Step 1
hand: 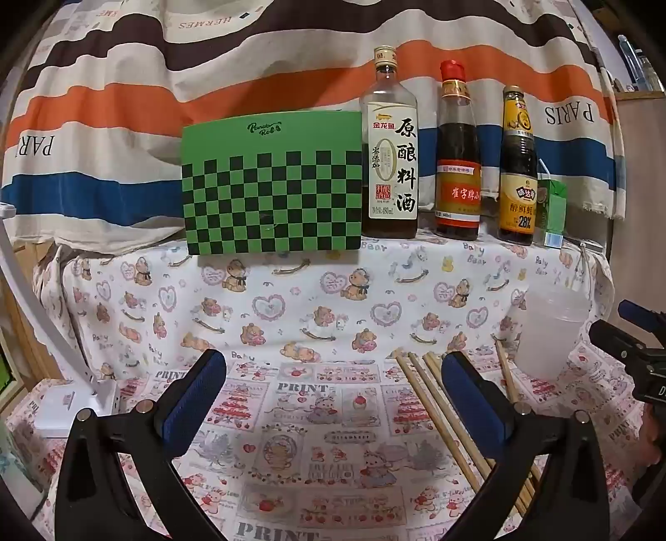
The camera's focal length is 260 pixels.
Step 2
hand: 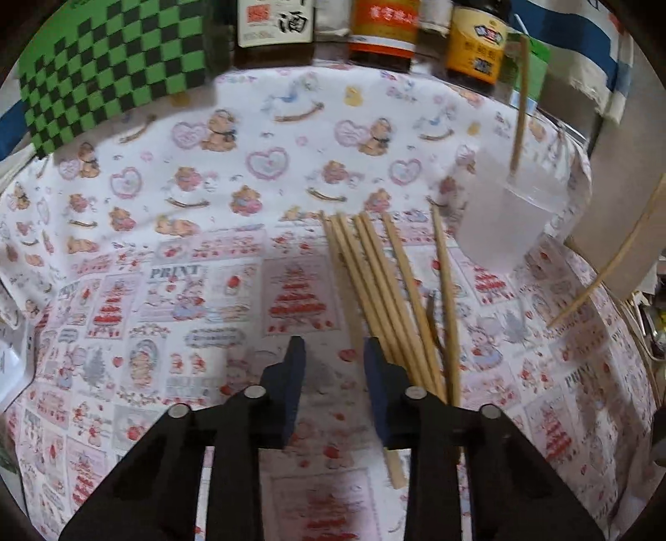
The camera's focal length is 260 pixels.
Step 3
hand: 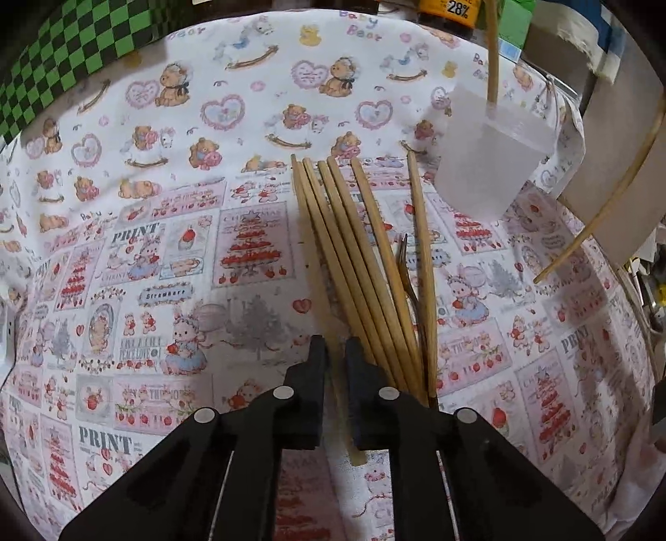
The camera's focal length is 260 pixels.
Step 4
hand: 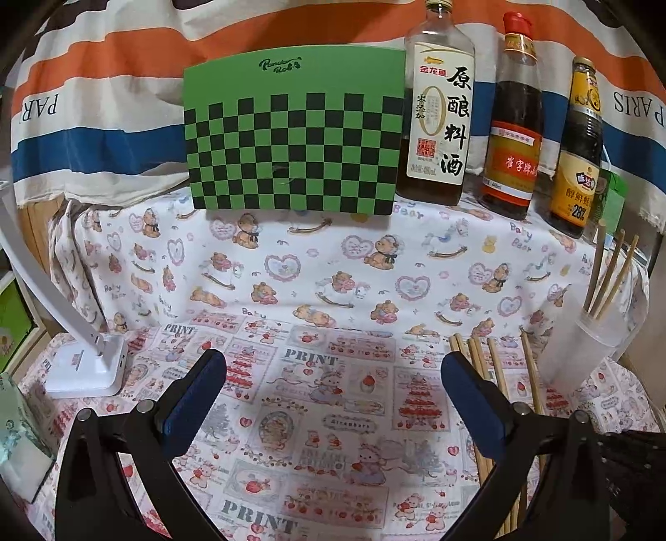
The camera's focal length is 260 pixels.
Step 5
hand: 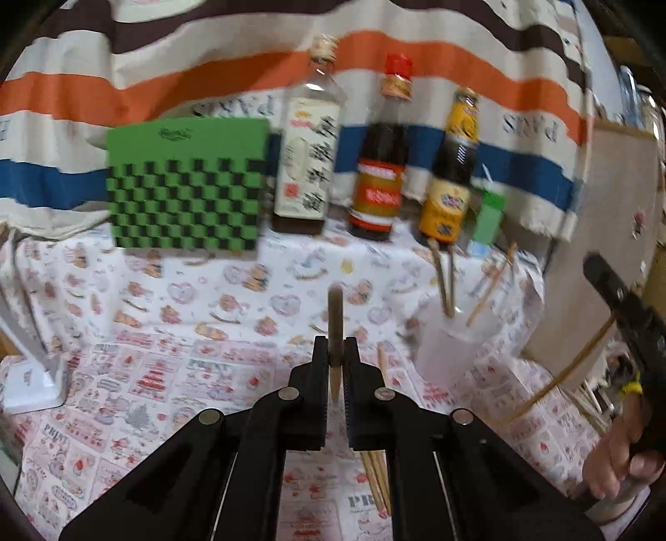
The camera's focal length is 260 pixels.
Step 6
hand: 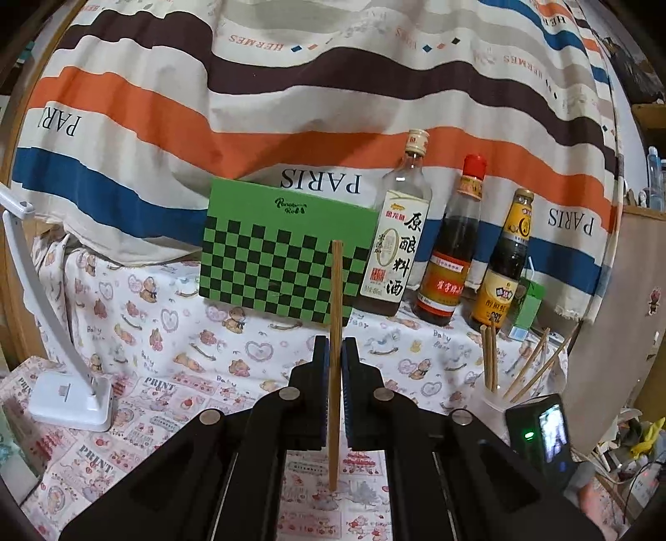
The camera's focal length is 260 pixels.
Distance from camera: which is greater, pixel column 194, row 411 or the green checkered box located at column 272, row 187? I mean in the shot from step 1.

The green checkered box located at column 272, row 187

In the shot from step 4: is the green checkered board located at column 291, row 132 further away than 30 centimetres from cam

No

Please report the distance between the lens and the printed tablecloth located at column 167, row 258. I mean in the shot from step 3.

15.8 centimetres

